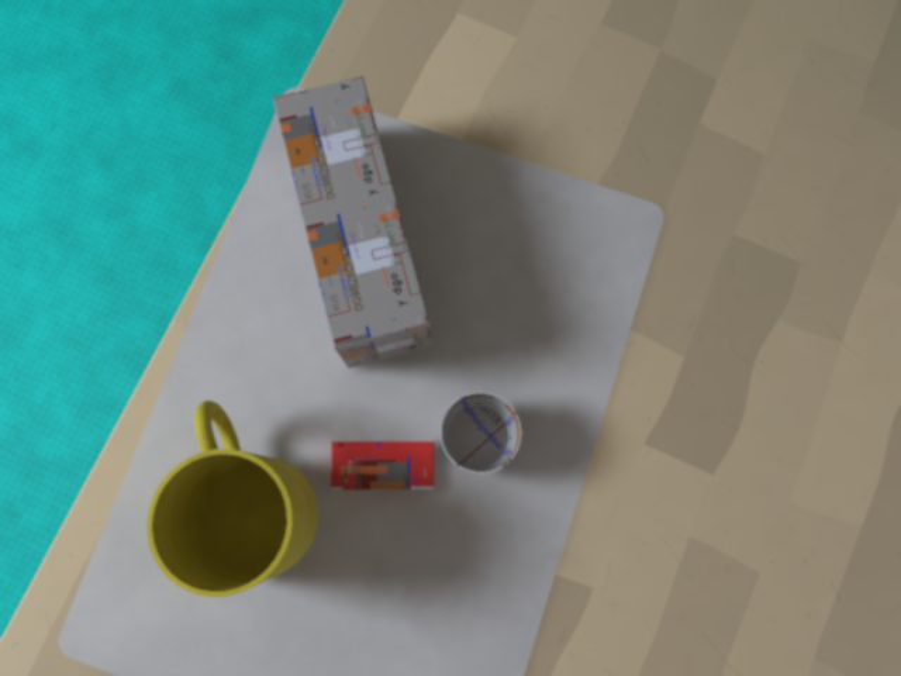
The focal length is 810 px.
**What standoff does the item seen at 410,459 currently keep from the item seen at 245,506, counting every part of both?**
~1.3 centimeters

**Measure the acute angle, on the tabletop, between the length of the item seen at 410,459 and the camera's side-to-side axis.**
~0°

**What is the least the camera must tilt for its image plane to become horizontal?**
~11°

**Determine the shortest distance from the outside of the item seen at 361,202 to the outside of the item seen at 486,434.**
~4.6 centimeters

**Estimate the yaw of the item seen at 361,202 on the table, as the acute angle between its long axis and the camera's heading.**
~19°

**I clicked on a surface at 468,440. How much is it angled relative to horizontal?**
~0°

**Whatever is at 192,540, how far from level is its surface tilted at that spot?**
~90°

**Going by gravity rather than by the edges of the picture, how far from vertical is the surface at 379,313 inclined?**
~90°

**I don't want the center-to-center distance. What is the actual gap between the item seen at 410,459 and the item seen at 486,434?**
~0.8 centimeters

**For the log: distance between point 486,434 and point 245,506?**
~17.5 centimeters

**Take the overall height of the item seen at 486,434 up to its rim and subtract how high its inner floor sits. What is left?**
~4.0 centimeters

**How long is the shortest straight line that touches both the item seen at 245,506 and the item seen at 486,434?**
~9.4 centimeters

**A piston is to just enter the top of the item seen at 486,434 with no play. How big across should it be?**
~5.1 centimeters

